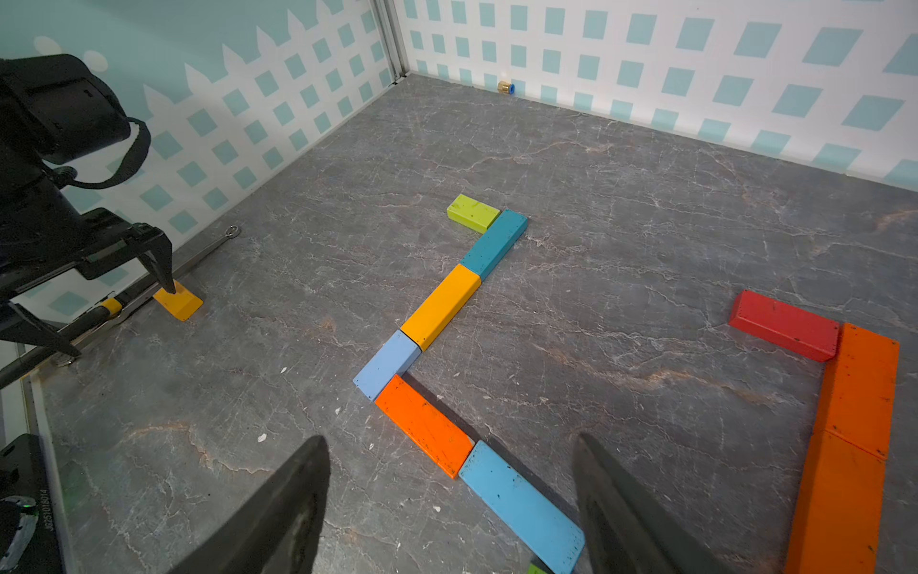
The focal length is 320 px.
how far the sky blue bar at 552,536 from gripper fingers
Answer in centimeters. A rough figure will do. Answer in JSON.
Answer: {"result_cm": 17}
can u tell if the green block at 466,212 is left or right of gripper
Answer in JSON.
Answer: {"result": "right"}
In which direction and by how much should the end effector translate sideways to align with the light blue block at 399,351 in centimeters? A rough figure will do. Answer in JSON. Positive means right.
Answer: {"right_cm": -5}
